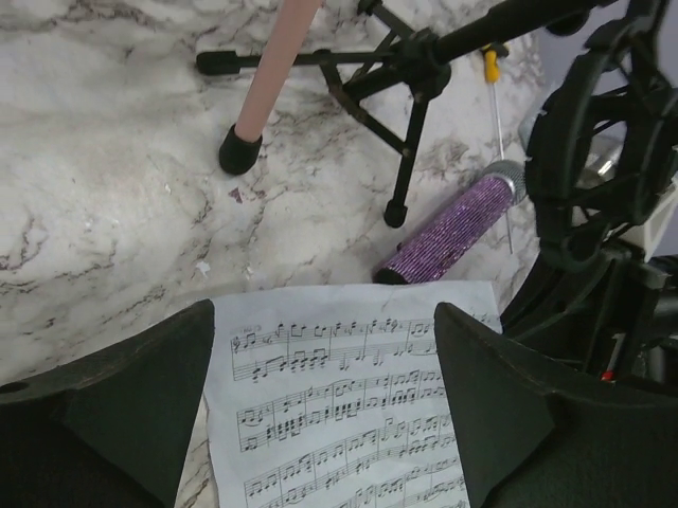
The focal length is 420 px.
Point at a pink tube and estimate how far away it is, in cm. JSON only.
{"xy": [295, 16], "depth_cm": 16.1}
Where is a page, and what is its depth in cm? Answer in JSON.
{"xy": [331, 417], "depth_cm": 26.8}
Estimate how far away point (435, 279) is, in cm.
31.3
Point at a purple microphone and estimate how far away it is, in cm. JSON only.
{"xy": [429, 254], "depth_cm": 31.0}
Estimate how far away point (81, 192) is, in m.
0.181
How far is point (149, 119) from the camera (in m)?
0.205
